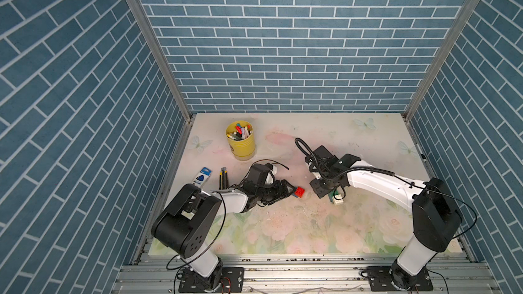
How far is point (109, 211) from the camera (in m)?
0.724
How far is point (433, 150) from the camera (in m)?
1.077
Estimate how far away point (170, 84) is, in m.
1.092
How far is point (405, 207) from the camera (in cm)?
50.8
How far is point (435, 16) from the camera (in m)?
0.880
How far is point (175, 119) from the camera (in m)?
1.158
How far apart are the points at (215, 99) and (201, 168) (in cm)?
37.3
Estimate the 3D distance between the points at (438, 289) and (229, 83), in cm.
113.1
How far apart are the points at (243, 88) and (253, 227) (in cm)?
64.3
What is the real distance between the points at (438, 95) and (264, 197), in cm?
88.6
